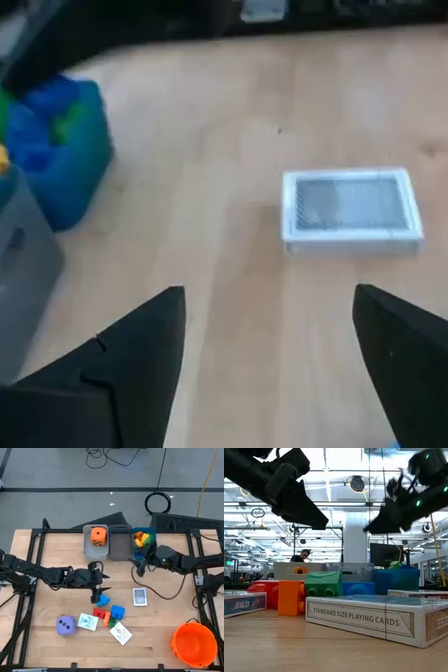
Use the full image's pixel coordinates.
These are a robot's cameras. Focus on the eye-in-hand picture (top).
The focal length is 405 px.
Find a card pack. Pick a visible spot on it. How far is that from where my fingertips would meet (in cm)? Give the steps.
Where the fingertips would meet: pixel (266, 298), depth ~ 11.0 cm
Card pack: pixel (349, 208), depth ~ 28.1 cm
Forward = object depth - fingertip depth = 28.1 - 11.0 = 17.1 cm
Right of the fingertips ~ 7.3 cm
Down from the fingertips ~ -3.3 cm
Straight-line distance = sqrt(forward**2 + right**2 + down**2) = sqrt(17.1**2 + 7.3**2 + (-3.3)**2) = 18.9 cm
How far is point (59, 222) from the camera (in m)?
0.319
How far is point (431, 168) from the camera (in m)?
0.318
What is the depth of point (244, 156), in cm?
35.8
